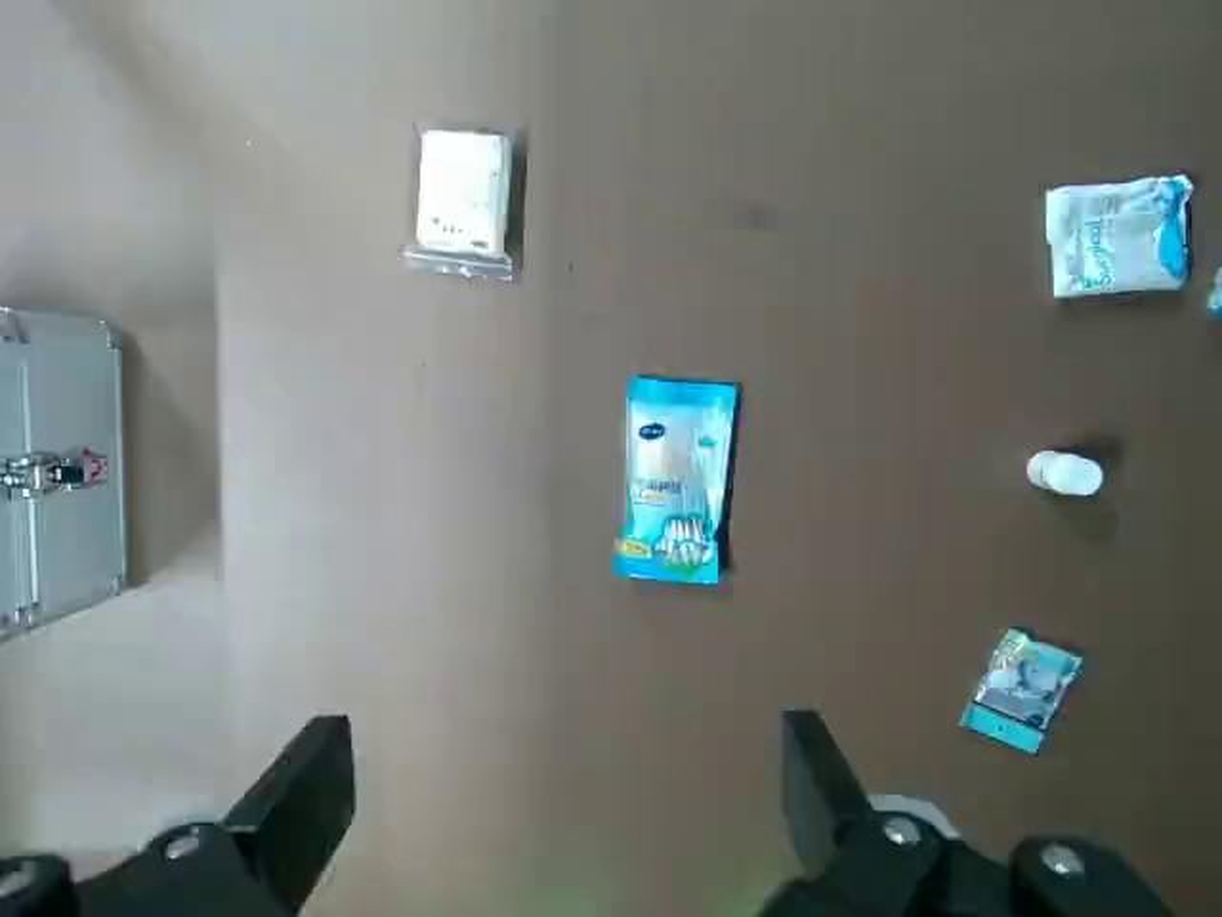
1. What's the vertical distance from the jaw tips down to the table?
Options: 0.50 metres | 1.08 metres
0.50 metres
